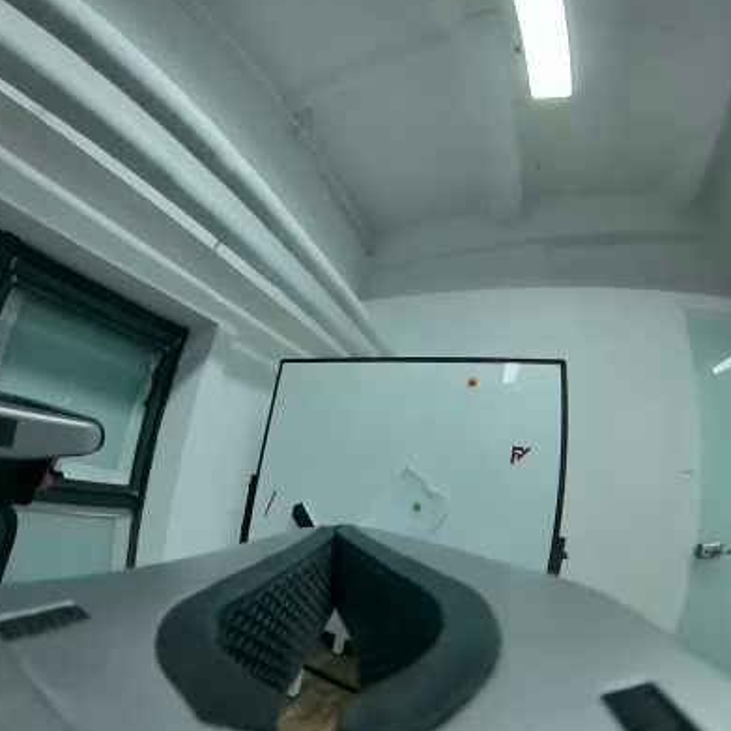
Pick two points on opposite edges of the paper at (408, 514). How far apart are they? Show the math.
Real size ≈ 21.9 cm
Opposite edges: (381, 493), (432, 532)
Size in pixels = √((432 − 381)² + (532 − 493)²) = 64 px
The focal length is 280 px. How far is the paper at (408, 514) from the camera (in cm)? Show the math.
Distance from the camera = focal length × real size / size in pixels = 280 × 21.9 / 64 = 95.8 cm
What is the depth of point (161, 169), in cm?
64.2
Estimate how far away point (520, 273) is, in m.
1.74
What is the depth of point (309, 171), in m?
1.70
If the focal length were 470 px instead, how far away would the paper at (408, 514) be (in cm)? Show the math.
Distance from the camera = focal length × real size / size in pixels = 470 × 21.9 / 64 = 160.8 cm
